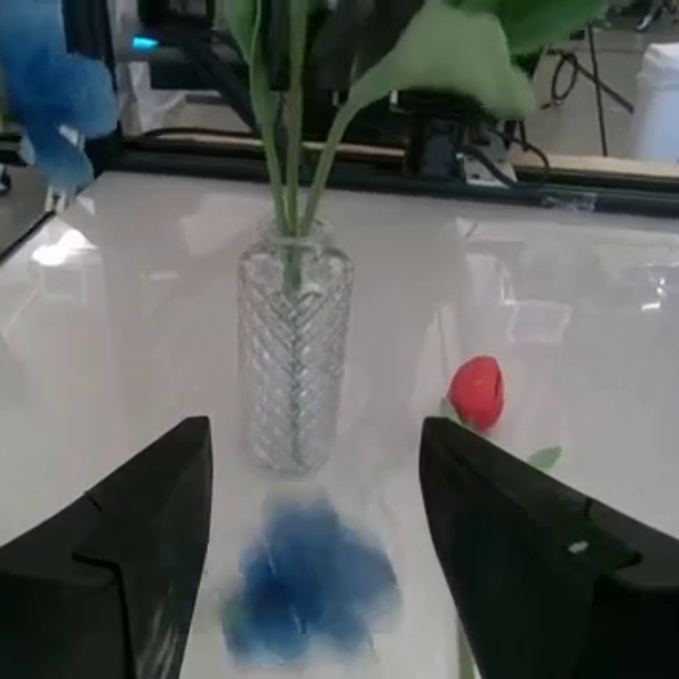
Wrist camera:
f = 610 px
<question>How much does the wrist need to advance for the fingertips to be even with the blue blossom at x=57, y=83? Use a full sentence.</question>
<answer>The gripper's remaining advance to be level with the blue blossom at x=57, y=83 is 0.035 metres.</answer>
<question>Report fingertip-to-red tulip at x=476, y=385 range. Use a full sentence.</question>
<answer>Measured from the fingertips, the red tulip at x=476, y=385 is 0.265 metres away.</answer>
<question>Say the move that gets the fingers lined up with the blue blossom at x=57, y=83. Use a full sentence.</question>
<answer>For the TCP to aim directly at the blue blossom at x=57, y=83, the required in-plane correction is 0.051 metres to the left and 0.062 metres up.</answer>
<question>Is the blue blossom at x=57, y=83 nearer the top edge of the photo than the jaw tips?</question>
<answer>Yes.</answer>
